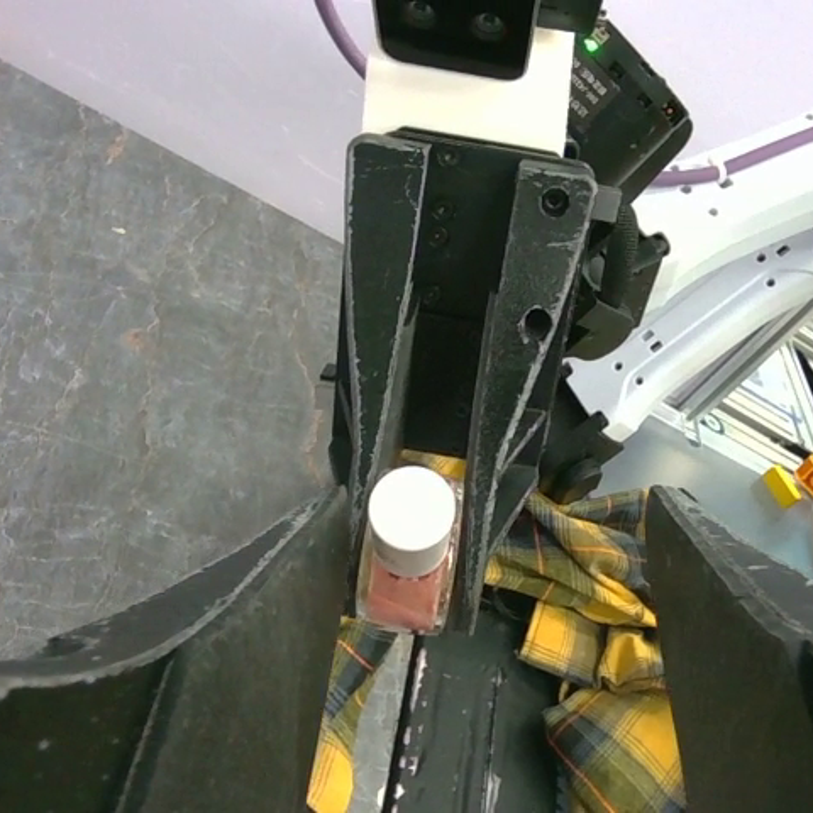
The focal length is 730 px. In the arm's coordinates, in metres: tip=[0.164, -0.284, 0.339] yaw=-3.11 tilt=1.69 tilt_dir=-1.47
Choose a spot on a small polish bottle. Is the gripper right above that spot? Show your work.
Small polish bottle: pixel (414, 503)
Spot straight below the gripper: (446, 561)
Gap right in the image ≈ -0.019 m
Gap up in the image ≈ -0.012 m (measured in the arm's xy plane; from this camera angle, the point appears above the landing spot)
Image right, in the arm's axes = (cos(yaw), sin(yaw)) = (cos(-3.11), sin(-3.11)) = (-1.000, -0.032)
Image up, in the arm's axes = (-sin(yaw), cos(yaw)) = (0.032, -1.000)
Move = gap right × image right + gap up × image up = -0.019 × (-1.000, -0.032) + (-0.012) × (0.032, -1.000) = (0.019, 0.013) m
Target = tip + move = (0.164, -0.284) + (0.019, 0.013) = (0.183, -0.271) m
Distance to move = √(0.019² + 0.013²) = 0.023 m
Lined up (within 0.02 m)? 0.023 ≥ 0.02, so no
